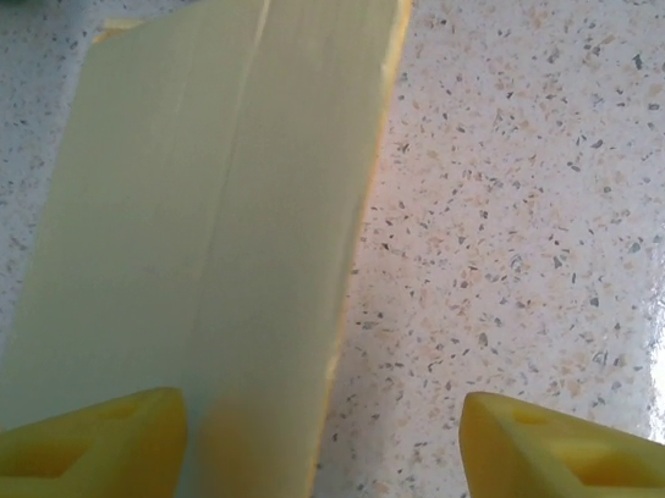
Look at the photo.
Question: Tell me the distance from the viewpoint to the spot at (177, 22). Round it. Write numbers in words.
Answer: five inches

Question: Find the depth of the spot at (438, 55). Round it. Write numbers in words.
Answer: seven inches

Question: Estimate the distance that separates the spot at (177, 22) and the spot at (170, 4). Round it. Write numbers in words.
Answer: five inches

Question: Give an estimate of the distance between the spot at (124, 440) and the spot at (529, 381). Round it. Write numbers in words.
Answer: six inches

Question: How far is the spot at (529, 381) from me, looking through this camera? Round it. Write numbers in words.
Answer: seven inches

Question: what is the distance from camera to the spot at (170, 4) minus the distance to the spot at (281, 46)
Round it. Write numbers in words.
Answer: five inches

Question: At what distance from the camera does the spot at (125, 411) appear? Round it. Write numbers in words.
Answer: three inches

Question: Please report the distance between the lens and the spot at (124, 440). Round it. Write numbers in words.
Answer: three inches

